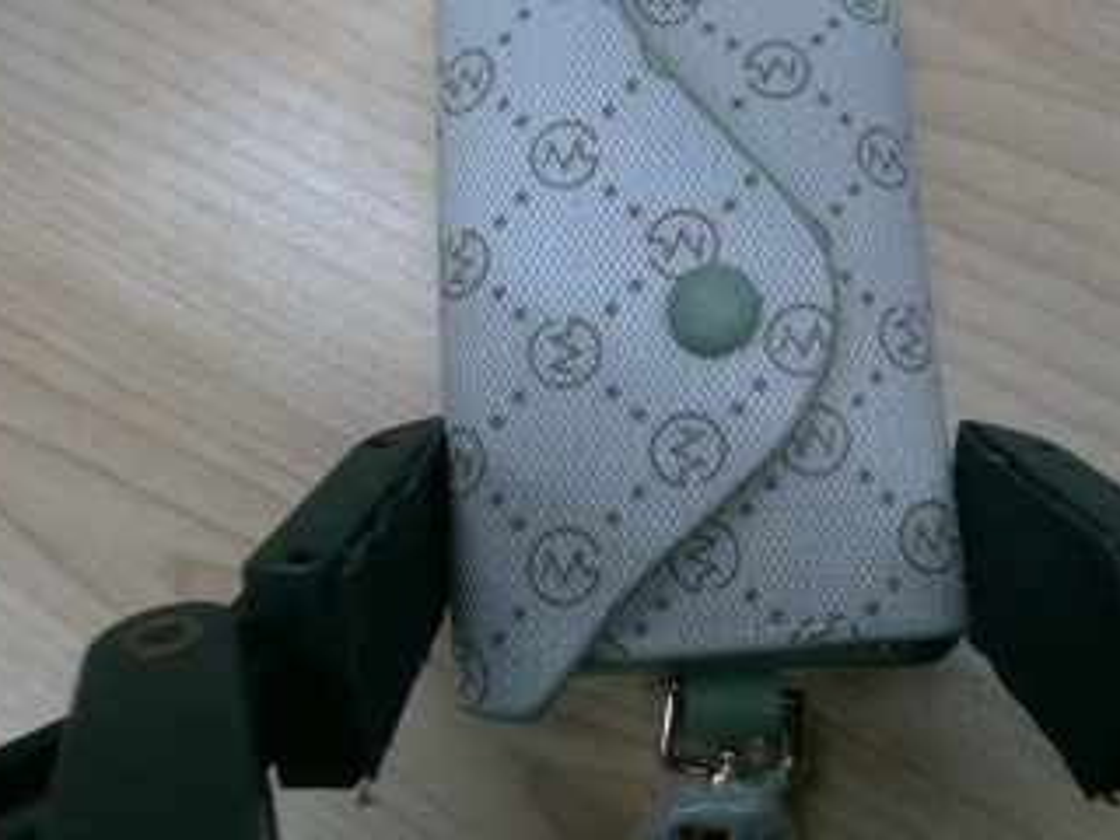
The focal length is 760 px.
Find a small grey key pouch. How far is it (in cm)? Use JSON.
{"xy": [691, 351], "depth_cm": 8.1}
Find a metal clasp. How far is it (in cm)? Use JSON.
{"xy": [673, 726], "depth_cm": 9.4}
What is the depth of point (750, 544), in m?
0.087
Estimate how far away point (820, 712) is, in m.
0.104
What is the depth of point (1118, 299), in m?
0.112
